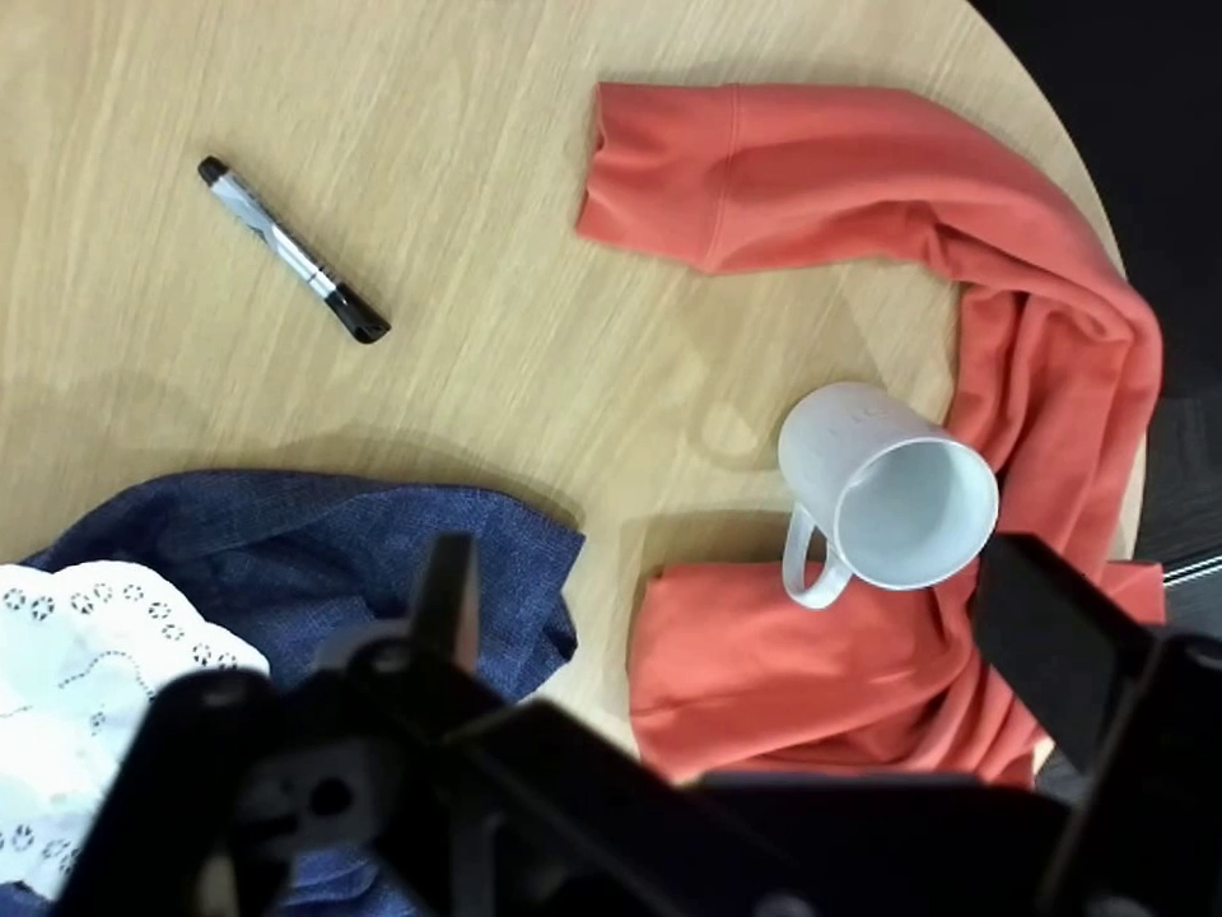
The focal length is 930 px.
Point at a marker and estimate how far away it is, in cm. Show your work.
Pixel: (289, 248)
Opposite edges: (202, 161), (379, 339)
Size in the image = √((379 − 202)² + (339 − 161)²) = 251 px
Actual size ≈ 13.9 cm
Distance from the camera = focal length × actual size / size in the image = 930 × 13.9 / 251 = 51.5 cm
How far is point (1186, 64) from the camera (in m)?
0.837
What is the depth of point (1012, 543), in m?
0.150
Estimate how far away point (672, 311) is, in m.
0.592
